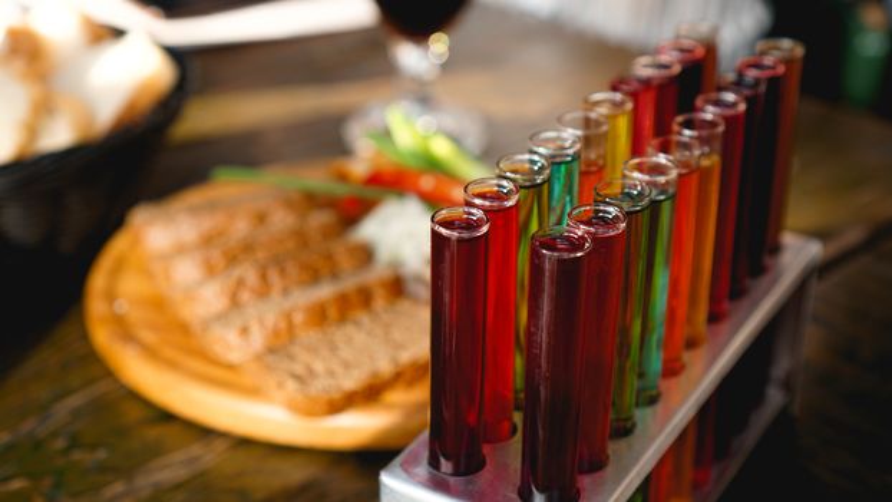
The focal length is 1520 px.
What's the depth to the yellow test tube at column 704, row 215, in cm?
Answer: 60 cm
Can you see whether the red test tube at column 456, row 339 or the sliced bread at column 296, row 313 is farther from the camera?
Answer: The sliced bread
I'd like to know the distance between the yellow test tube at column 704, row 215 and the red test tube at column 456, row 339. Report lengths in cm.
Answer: 12 cm
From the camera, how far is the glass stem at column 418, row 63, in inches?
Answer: 40 in
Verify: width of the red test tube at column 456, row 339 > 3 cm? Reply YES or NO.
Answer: NO
